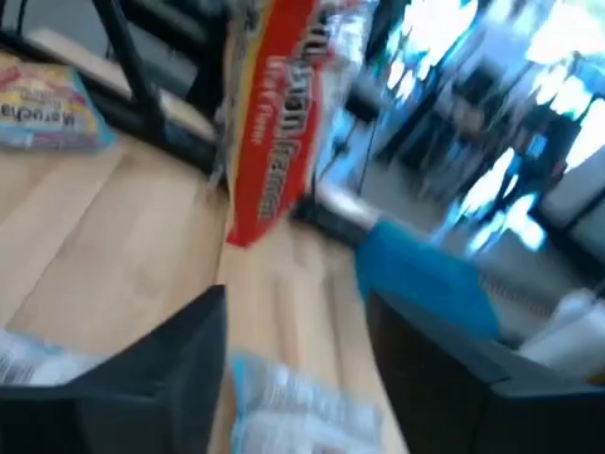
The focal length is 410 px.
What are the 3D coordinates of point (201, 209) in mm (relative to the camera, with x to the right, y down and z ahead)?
(-119, -20, 468)

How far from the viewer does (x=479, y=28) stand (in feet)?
11.756

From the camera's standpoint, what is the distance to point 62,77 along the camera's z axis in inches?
16.89

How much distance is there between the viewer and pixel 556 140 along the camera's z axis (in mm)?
3917

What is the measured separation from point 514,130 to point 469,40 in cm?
92.0

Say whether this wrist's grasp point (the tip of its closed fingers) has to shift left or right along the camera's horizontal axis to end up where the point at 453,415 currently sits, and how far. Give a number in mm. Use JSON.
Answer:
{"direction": "right", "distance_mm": 26}

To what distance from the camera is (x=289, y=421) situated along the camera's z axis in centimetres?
28.0

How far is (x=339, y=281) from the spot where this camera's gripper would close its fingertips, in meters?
0.426

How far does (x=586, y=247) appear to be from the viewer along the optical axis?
408.1 cm

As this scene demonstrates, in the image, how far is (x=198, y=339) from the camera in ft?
0.236

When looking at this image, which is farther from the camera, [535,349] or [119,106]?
[535,349]

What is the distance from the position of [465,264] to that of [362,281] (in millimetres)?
203

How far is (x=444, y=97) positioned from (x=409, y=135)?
0.449m

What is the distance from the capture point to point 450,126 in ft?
13.159

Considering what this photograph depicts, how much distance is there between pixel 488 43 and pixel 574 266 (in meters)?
2.266

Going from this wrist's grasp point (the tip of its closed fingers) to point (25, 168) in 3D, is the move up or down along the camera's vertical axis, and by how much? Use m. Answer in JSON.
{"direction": "up", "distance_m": 0.073}

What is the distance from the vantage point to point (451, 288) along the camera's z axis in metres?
0.578

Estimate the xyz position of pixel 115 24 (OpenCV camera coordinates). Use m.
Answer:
(-0.206, -0.222, 0.430)

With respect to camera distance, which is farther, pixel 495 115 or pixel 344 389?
pixel 495 115

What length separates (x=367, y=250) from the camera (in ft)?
1.877

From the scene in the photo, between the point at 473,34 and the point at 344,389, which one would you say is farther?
the point at 473,34

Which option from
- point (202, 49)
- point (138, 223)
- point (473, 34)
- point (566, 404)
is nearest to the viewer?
point (566, 404)

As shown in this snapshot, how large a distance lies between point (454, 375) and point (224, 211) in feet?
1.463

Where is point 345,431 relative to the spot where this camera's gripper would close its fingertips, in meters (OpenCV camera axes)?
(0.031, 0.129, 0.189)

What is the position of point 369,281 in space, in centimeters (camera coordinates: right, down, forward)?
(8.4, 7.0, 52.9)

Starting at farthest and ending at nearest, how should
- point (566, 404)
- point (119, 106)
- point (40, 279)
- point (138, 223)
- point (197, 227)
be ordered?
point (119, 106) > point (197, 227) > point (138, 223) > point (40, 279) > point (566, 404)

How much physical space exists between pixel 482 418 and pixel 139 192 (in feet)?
1.378
